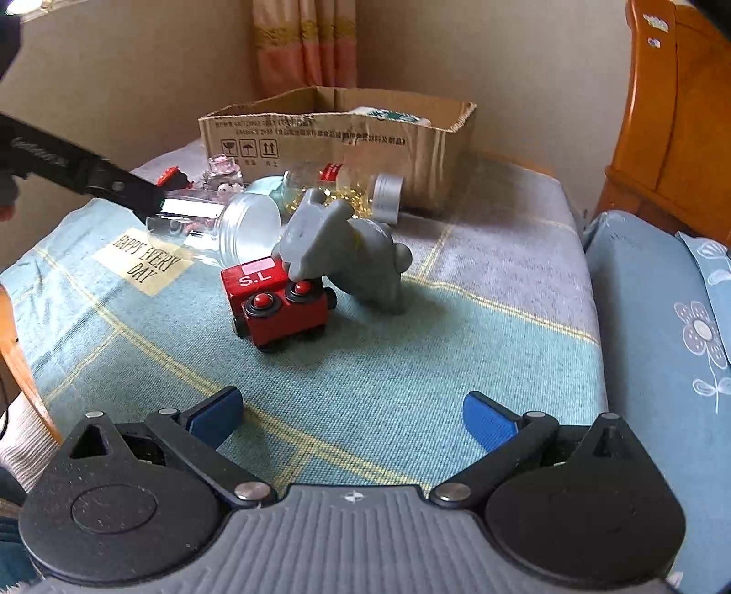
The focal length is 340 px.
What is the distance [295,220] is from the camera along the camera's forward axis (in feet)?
0.53

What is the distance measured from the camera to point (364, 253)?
165mm

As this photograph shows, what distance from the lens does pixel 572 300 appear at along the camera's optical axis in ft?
0.67

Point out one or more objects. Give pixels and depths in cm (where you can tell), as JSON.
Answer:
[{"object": "red toy car", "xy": [279, 302], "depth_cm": 15.9}, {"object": "grey elephant", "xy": [347, 251], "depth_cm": 16.0}, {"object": "cardboard box", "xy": [320, 137], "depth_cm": 25.7}, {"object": "clear empty jar", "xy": [215, 229]}, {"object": "striped blanket", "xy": [411, 366], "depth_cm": 16.8}]

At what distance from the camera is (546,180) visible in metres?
0.38

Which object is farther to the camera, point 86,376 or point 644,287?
point 644,287

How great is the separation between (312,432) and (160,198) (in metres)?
0.15

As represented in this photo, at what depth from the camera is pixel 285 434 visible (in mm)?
140

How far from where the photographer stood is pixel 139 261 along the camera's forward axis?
232 mm

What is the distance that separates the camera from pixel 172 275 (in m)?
0.22

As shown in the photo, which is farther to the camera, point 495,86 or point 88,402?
point 495,86

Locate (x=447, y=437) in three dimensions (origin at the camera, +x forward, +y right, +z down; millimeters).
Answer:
(140, 41, 55)

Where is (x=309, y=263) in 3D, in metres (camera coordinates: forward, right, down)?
(0.153, -0.020, -0.023)

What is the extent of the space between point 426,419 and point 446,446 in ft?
0.05

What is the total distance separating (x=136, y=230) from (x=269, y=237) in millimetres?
169

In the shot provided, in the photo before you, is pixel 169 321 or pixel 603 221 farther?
pixel 603 221

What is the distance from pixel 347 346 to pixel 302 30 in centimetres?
75.7

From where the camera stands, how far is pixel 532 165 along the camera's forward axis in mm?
414
